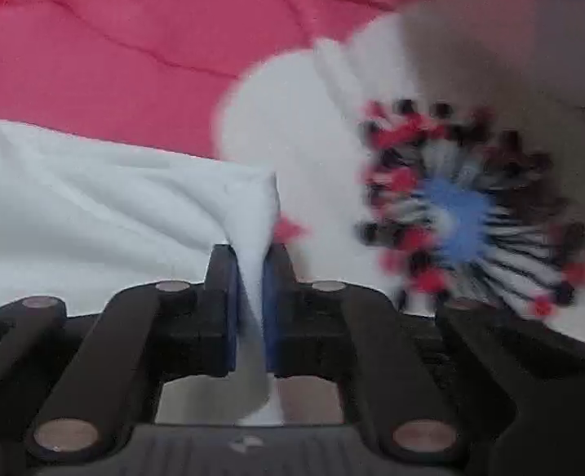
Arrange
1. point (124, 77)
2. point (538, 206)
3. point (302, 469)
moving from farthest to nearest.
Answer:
point (124, 77) → point (538, 206) → point (302, 469)

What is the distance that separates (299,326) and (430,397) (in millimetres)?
33

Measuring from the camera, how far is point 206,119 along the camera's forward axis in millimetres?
242

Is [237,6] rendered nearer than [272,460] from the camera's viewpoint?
No

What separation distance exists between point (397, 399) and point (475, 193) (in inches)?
6.41

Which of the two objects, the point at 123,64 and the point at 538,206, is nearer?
the point at 538,206

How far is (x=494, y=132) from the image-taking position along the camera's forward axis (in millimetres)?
236

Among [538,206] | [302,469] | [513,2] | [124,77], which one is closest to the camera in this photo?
[302,469]

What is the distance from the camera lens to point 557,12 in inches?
5.61

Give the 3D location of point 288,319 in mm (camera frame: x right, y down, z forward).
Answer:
(-1, 14, 101)

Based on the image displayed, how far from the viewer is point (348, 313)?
0.095m

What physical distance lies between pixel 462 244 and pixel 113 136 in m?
0.142

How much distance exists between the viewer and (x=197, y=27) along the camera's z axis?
27.2 centimetres

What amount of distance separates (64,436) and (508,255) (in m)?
0.177

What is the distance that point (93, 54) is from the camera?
10.33 inches

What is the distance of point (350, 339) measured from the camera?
0.288 ft

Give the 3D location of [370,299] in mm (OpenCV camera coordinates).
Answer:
(13, 10, 101)

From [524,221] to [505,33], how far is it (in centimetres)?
6.9

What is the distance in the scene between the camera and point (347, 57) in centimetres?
25.8

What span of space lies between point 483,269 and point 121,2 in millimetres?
214

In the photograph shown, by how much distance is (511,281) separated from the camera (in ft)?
0.654

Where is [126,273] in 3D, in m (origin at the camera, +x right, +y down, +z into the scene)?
(-0.047, 0.011, 0.172)
